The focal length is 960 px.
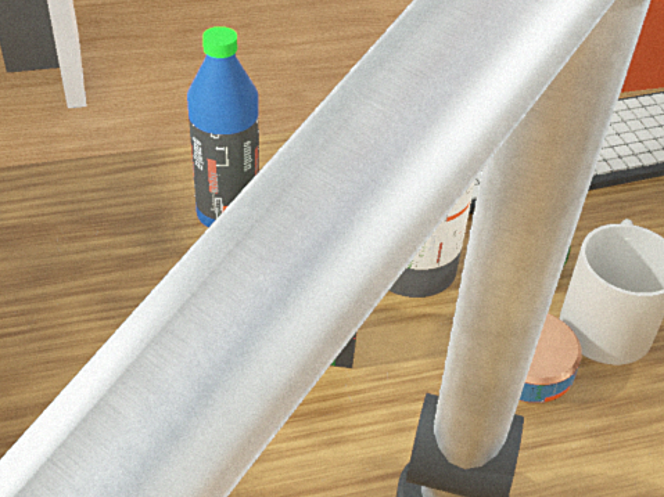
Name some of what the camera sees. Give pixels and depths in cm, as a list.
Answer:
- mug (616, 312): 82.6 cm
- bottle (222, 126): 87.8 cm

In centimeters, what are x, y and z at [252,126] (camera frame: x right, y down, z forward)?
(-7.4, -11.4, 89.9)

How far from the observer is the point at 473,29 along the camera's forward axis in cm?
28.1

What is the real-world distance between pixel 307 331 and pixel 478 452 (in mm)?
420

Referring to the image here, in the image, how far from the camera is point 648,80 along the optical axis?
252.4cm

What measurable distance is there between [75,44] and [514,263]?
2.21 m

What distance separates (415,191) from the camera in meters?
0.27

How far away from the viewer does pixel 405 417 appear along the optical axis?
82.3 cm

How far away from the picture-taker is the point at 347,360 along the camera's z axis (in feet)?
2.79

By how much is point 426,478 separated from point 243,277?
0.46 meters

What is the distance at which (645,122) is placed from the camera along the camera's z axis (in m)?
1.10

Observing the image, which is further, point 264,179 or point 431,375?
point 431,375

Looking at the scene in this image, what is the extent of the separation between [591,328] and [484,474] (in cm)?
24.7

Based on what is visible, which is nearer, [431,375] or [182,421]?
[182,421]

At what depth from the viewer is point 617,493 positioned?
779 millimetres

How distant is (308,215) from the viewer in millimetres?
255

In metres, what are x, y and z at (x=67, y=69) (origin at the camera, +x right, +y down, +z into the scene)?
(-0.693, -0.468, 2.528)
